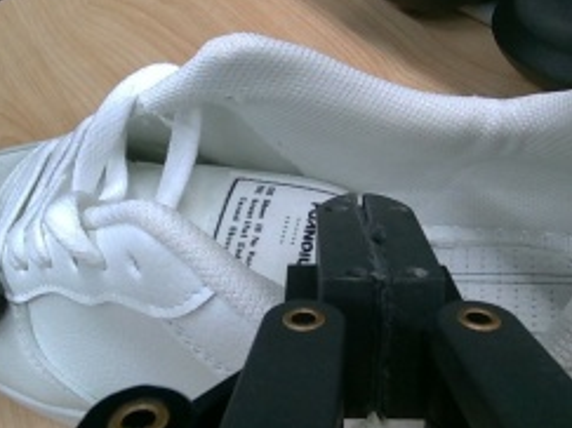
### Tell which is farther away: point (x=257, y=88) or point (x=269, y=217). Format: JSON
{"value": "point (x=269, y=217)"}

### Tell which is farther away: point (x=474, y=358) or point (x=566, y=278). Format: JSON
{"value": "point (x=566, y=278)"}

### Tell which is farther away: point (x=398, y=48) or point (x=559, y=142). Format: JSON
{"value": "point (x=398, y=48)"}

### I'd like to know the distance between point (x=566, y=278) and point (x=269, y=217). Give it in cm. Format: JSON
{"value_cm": 8.0}

### How far away does point (x=408, y=71) sit from the point where this was shot, in cm? Format: JSON
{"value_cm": 24.2}

### Using depth, how far is point (x=398, y=48) from point (x=408, y=71), in cm? Format: JSON
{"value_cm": 1.9}

